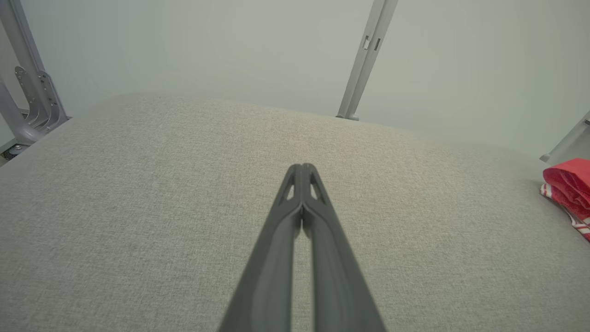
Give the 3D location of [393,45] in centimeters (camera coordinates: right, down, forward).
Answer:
(30.8, -35.1, 69.6)

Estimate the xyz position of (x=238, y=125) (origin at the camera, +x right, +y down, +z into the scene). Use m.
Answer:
(-0.093, -0.055, 0.377)

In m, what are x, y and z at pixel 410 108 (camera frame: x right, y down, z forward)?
(0.426, -0.184, 0.825)

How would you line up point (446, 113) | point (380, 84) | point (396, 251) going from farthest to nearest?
point (446, 113) > point (380, 84) > point (396, 251)

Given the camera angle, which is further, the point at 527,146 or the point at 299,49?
the point at 527,146

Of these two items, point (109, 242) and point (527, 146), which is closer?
point (109, 242)

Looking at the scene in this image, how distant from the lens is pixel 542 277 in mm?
250

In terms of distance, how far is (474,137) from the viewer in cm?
90.8

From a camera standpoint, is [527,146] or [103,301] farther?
[527,146]

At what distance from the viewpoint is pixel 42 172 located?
244 millimetres

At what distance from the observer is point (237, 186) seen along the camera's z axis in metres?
0.27

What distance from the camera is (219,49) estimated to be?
26.56 inches

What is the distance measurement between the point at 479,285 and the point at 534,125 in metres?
1.06

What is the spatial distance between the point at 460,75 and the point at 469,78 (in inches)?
1.63

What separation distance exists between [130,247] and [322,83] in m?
0.69

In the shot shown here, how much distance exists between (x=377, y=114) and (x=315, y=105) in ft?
0.78

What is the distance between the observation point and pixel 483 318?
0.677 ft

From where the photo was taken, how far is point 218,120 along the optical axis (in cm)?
38.2

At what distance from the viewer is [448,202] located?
1.038 feet

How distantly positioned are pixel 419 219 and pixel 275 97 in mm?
611

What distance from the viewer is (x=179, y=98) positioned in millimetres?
434

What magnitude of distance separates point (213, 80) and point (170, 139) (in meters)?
0.48

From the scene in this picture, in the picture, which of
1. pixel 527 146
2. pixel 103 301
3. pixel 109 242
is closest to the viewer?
pixel 103 301
